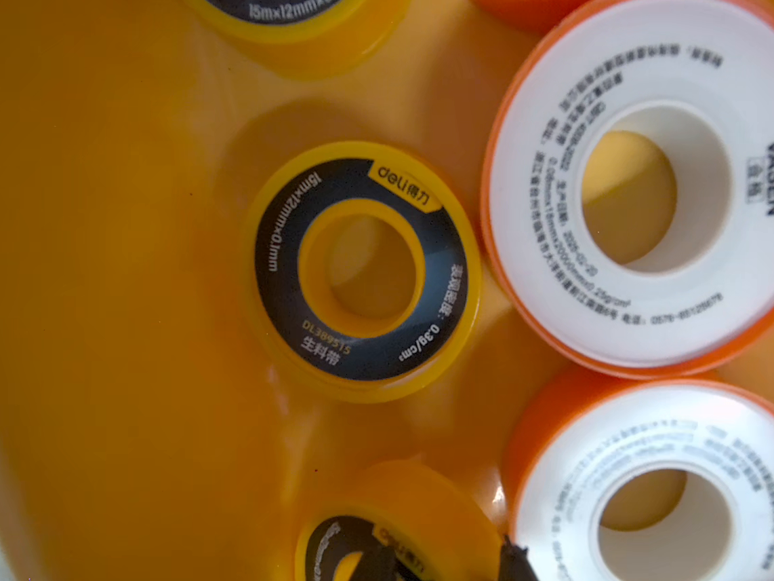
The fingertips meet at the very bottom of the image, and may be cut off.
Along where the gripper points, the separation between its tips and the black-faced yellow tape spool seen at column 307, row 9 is 45 mm.
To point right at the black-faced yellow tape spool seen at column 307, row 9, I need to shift 26 mm to the left and 99 mm up.
